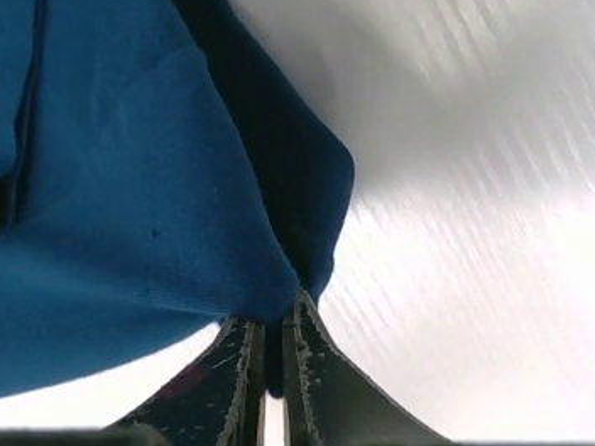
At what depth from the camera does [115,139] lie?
0.614ft

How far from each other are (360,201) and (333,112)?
27 millimetres

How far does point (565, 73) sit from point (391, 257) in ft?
0.234

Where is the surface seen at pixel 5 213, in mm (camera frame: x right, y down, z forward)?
(-94, -3, 212)

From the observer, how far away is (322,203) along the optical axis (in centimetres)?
17.8

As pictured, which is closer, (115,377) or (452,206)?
(452,206)

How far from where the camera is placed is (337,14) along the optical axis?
0.551 feet

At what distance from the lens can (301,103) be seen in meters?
0.176

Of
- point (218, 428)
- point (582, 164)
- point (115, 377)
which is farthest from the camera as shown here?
point (115, 377)

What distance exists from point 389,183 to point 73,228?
9.7 cm

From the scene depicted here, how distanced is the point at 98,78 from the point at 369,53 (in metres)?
0.075

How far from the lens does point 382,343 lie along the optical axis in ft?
0.691

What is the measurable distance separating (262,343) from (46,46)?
0.122 meters

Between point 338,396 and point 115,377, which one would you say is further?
point 115,377

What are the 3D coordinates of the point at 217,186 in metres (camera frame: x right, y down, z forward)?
(-0.021, -0.009, 0.170)

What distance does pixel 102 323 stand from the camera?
21.3 cm

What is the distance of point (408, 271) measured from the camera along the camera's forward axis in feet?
0.637

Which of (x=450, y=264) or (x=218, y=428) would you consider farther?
(x=450, y=264)

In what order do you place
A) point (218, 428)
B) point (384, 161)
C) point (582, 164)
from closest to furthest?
point (218, 428) → point (582, 164) → point (384, 161)

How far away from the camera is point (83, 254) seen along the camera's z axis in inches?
7.97

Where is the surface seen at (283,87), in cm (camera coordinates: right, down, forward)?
(-0.4, -3.6, 17.5)

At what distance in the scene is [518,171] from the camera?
16.6cm
